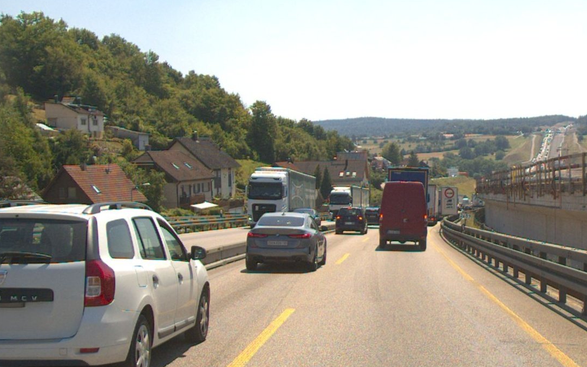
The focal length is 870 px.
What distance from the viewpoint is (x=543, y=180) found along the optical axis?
145ft

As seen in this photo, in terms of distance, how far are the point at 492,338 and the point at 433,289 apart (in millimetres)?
6759

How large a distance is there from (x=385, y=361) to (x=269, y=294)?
24.3 feet

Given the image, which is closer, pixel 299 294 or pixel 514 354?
pixel 514 354

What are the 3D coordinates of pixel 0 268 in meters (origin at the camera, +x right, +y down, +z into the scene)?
(-2.06, 0.58, 6.44)

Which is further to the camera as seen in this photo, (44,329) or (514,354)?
(514,354)

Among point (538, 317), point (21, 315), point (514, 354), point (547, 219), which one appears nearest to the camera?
point (21, 315)

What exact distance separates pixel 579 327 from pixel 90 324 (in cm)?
764

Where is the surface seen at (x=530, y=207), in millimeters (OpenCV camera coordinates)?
(14142, 1365, 51071)

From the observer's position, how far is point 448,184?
54.5 m

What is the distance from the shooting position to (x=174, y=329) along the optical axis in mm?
8773

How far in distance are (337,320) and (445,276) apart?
32.1 ft

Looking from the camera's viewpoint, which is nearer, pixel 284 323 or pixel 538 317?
pixel 284 323

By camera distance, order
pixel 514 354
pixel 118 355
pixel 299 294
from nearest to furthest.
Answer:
pixel 118 355
pixel 514 354
pixel 299 294

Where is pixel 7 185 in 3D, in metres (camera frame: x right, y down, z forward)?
(-24.52, 0.25, 78.69)

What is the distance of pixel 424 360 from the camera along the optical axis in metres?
9.06

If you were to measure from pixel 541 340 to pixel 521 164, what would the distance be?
4295cm

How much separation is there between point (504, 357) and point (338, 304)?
17.5ft

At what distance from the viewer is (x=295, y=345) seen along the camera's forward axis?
10021mm

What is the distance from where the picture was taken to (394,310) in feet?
44.4

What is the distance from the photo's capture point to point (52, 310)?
640cm

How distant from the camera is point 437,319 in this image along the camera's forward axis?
1266cm

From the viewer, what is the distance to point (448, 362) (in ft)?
28.9
